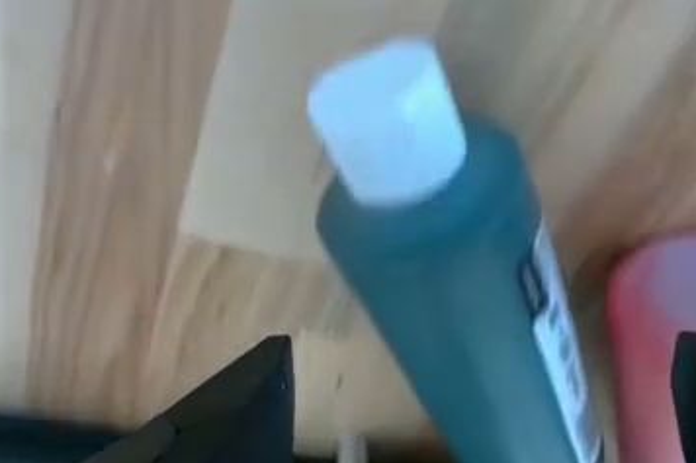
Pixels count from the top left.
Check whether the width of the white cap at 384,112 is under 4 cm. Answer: yes
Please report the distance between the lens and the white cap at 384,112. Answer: That's 120 mm.
